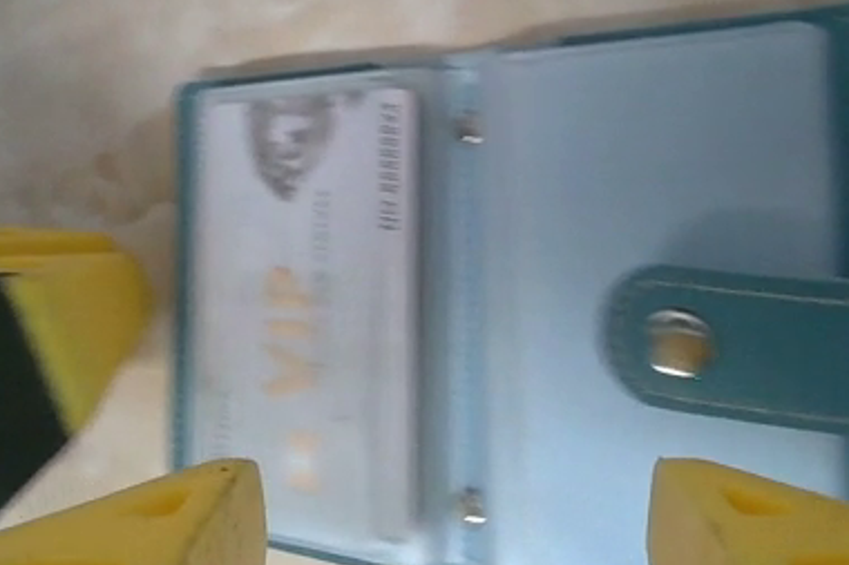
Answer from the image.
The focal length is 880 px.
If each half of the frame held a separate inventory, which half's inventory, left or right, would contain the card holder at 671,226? right
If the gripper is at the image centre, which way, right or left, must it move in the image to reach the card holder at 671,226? right
